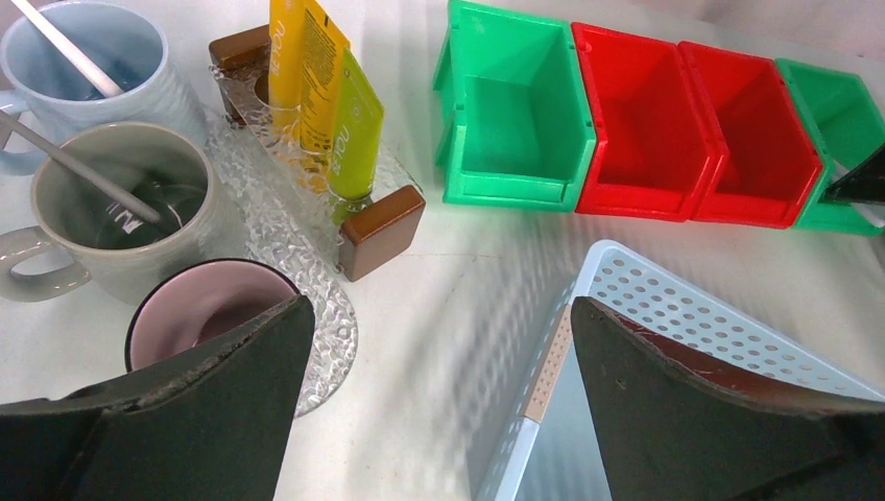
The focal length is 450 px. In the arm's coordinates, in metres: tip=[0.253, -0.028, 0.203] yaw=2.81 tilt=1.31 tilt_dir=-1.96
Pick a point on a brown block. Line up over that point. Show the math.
Brown block: at (379, 229)
Spot straight below the gripper: (385, 390)
Error right in the picture ~ -0.015 m
Error up in the picture ~ 0.091 m
Picture right, in the arm's axes = (cos(yaw), sin(yaw)) = (cos(2.81), sin(2.81)) = (-0.946, 0.326)
Picture up, in the arm's axes = (-sin(yaw), cos(yaw)) = (-0.326, -0.946)
Move = error right * picture right + error up * picture up = -0.015 * (-0.946, 0.326) + 0.091 * (-0.326, -0.946) = (-0.015, -0.091) m
Target = tip + move = (0.253, -0.028) + (-0.015, -0.091) = (0.238, -0.119) m
Length of the move = sqrt((-0.015)**2 + (-0.091)**2) = 0.092 m
Already lined up (within 0.02 m)? 0.092 >= 0.02, so no
